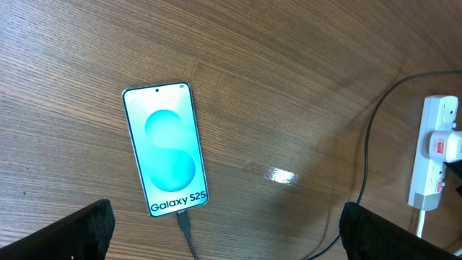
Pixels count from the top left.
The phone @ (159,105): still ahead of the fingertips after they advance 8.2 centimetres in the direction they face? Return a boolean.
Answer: True
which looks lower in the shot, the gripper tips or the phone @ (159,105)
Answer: The gripper tips
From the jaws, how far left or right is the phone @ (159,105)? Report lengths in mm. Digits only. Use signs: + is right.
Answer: -75
